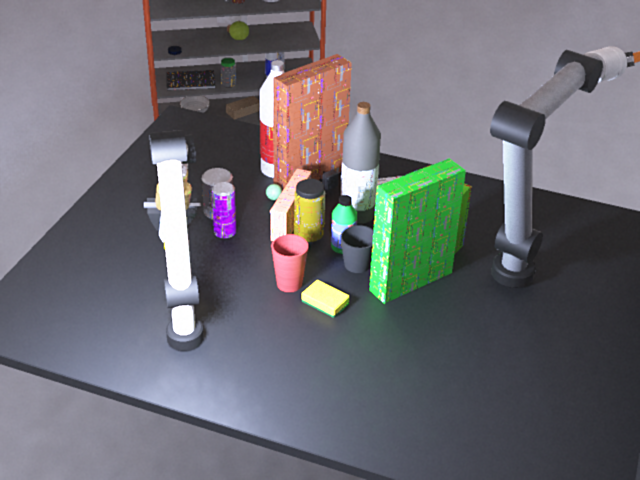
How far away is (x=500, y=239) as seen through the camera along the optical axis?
2.286 m

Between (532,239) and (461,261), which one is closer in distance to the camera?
(532,239)

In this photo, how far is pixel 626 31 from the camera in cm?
495.1

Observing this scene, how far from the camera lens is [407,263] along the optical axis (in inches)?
88.40

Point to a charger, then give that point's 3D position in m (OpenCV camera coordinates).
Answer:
(330, 179), at (0.027, -0.154, 2.590)

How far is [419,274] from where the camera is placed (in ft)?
7.526

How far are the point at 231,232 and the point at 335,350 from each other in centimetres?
45.0

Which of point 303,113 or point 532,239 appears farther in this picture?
point 303,113

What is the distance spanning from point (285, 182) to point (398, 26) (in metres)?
2.577

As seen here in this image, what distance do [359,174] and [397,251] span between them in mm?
288

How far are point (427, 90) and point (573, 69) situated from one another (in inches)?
90.04

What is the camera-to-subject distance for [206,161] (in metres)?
2.701

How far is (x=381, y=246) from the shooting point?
7.222 feet

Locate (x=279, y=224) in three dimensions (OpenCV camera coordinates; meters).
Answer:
(-0.096, -0.037, 2.406)

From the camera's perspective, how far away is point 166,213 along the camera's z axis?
198.2 centimetres

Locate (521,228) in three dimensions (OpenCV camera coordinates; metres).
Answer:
(0.439, -0.025, 2.218)

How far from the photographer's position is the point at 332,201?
257.4 cm

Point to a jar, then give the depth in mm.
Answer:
(309,209), 2375 mm
